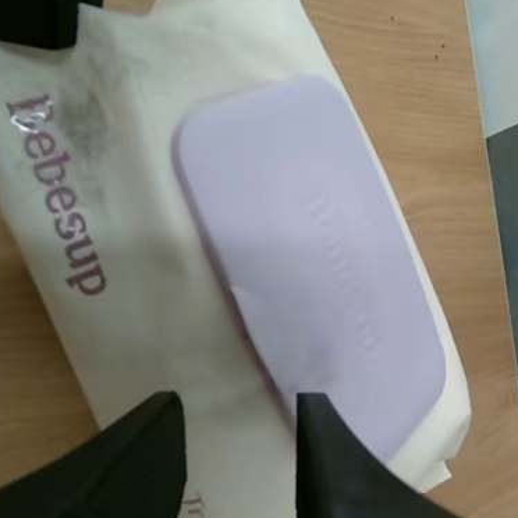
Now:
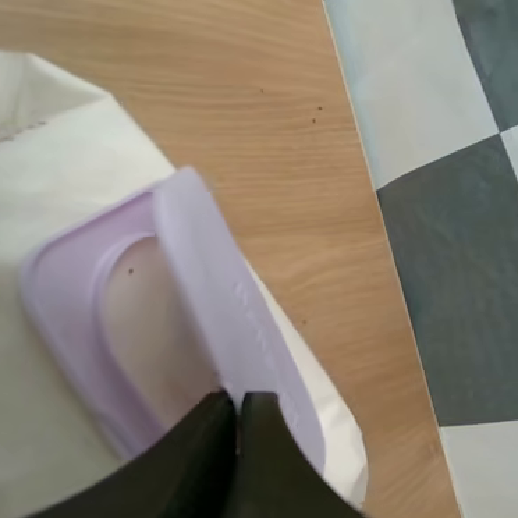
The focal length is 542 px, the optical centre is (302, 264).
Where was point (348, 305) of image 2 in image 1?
[447, 245]
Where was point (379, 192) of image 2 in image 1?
[488, 140]
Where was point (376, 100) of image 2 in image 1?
[500, 46]
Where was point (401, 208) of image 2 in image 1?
[511, 157]
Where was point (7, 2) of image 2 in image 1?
out of view
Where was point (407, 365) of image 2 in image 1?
[495, 314]
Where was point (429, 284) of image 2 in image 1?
out of view
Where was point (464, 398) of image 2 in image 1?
out of view
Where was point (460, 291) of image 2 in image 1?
out of view
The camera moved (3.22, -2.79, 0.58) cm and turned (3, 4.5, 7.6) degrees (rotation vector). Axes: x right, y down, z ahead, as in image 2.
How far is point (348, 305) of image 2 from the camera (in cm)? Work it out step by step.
Same point in image 1: (447, 245)
Lens distortion: small
With the camera's turn undone = (447, 245) rotated by (-3, -4.5, -7.6) degrees = (400, 258)
Shift in x = 400 - 348 = 52 px
Pixels from centre = 400 - 302 = 98 px
Depth = (focal length × move right - pixels from centre × move ahead) / shift = (542 × 3.22 - 98 × 0.58) / 52 = (1745.24 - 56.84) / 52 = 1688.4 / 52 = 32.5 cm
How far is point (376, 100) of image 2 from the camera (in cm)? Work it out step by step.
Same point in image 1: (500, 46)
Lens distortion: small
With the camera's turn undone = (500, 46) rotated by (-3, -4.5, -7.6) degrees = (423, 62)
Shift in x = 423 - 376 = 47 px
Pixels from centre = 423 - 302 = 121 px
Depth = (focal length × move right - pixels from centre × move ahead) / shift = (542 × 3.22 - 121 × 0.58) / 47 = (1745.24 - 70.18) / 47 = 1675.06 / 47 = 35.6 cm
